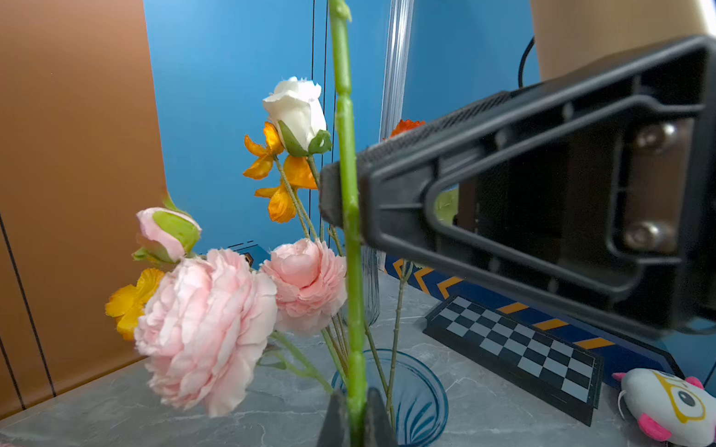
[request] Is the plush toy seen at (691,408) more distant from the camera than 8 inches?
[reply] yep
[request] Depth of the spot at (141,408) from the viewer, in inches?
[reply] 18.7 inches
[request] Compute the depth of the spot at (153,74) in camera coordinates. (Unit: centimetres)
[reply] 49.4 centimetres
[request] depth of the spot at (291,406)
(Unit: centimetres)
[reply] 49.9 centimetres
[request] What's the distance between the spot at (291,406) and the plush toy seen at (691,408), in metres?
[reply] 0.620 metres
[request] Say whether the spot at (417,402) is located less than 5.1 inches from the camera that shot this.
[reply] nope
